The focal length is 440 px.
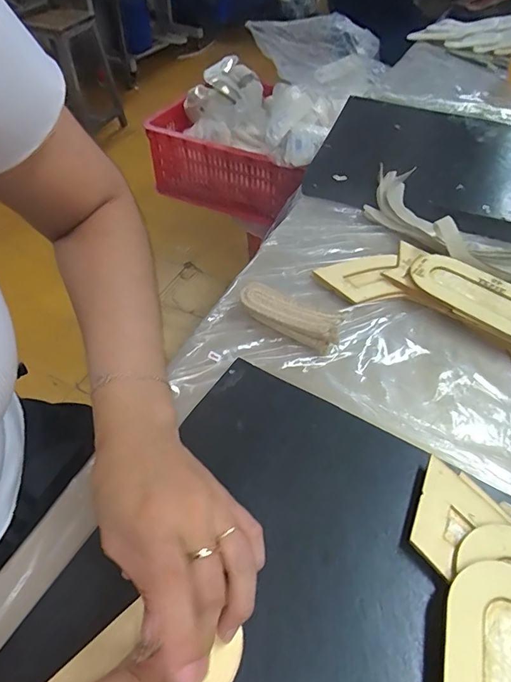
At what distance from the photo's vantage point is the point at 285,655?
0.801 feet

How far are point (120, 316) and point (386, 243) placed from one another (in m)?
0.340

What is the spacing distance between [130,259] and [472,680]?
13.37 inches

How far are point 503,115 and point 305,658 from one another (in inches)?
34.35

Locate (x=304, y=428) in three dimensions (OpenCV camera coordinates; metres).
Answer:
(0.037, 0.067, 0.337)

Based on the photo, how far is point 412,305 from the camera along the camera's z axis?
1.518ft

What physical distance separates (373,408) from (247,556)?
7.11 inches

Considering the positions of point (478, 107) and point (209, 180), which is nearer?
point (478, 107)

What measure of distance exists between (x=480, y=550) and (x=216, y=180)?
1046mm

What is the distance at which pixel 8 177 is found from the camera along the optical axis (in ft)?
0.989

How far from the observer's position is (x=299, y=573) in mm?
271

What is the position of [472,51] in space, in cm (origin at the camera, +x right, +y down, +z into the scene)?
(46.6, -62.1, 95.6)

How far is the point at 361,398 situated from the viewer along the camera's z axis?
382 mm

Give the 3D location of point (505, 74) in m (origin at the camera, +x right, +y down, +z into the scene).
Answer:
(0.505, -0.537, 0.898)

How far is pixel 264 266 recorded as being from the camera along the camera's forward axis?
49.9 cm

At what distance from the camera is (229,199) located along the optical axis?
3.786ft

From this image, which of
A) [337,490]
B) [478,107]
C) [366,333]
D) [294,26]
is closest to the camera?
[337,490]

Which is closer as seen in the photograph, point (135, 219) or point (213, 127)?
point (135, 219)

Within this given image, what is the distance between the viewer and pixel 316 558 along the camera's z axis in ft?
0.906

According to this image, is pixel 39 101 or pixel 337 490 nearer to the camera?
pixel 39 101

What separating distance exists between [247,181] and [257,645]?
101.9 cm

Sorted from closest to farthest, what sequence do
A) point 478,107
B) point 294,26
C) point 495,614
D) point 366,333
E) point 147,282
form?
point 495,614 → point 147,282 → point 366,333 → point 478,107 → point 294,26

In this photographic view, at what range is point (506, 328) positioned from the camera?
1.370 feet
